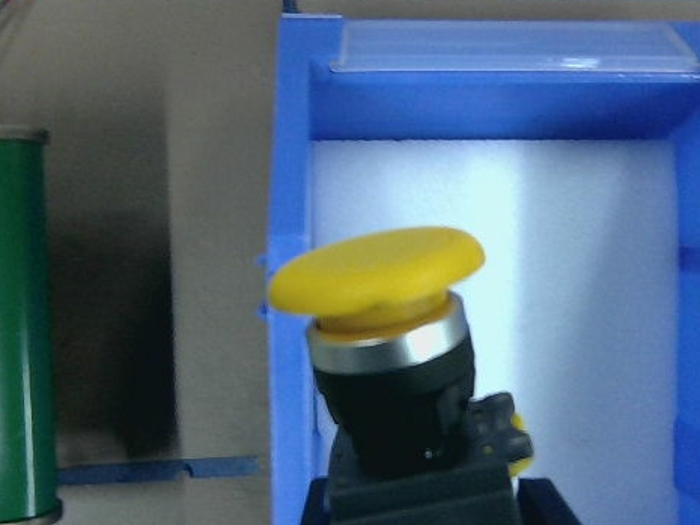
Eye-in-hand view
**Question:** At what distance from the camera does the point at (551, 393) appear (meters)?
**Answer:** about 0.347 meters

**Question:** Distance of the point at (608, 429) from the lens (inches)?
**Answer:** about 13.7 inches

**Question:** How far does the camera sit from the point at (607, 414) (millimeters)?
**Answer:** about 348 millimeters

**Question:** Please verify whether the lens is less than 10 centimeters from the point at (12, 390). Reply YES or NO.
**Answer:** NO

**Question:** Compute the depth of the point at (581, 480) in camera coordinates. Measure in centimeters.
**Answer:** about 34.9 centimeters

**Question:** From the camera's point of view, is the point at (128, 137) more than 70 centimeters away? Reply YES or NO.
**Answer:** NO

